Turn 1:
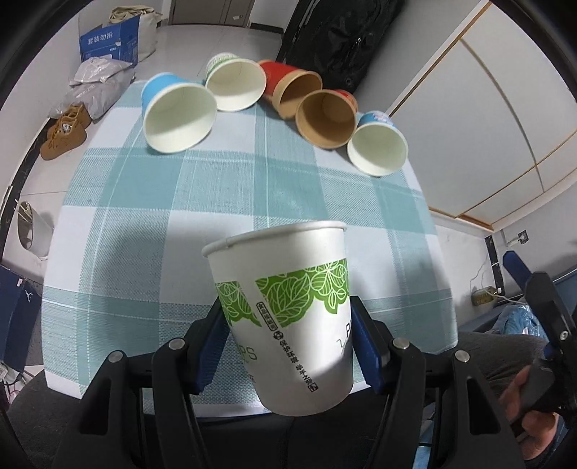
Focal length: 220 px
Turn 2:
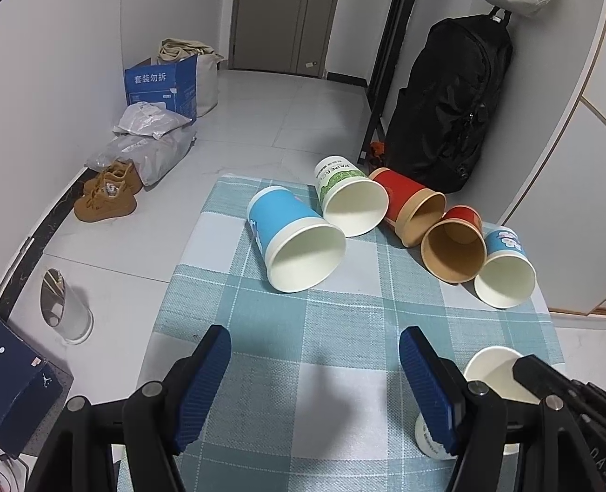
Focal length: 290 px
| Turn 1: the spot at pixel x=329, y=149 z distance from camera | 25 centimeters |
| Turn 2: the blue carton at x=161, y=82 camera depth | 102 centimeters |
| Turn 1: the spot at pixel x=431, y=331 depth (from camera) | 20 centimeters |
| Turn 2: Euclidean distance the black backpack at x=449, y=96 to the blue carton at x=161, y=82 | 117 centimeters |
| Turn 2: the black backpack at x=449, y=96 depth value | 43 centimeters |
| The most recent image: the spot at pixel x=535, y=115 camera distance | 34 centimeters |
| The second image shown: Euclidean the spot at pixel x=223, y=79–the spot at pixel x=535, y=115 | 224 centimeters |
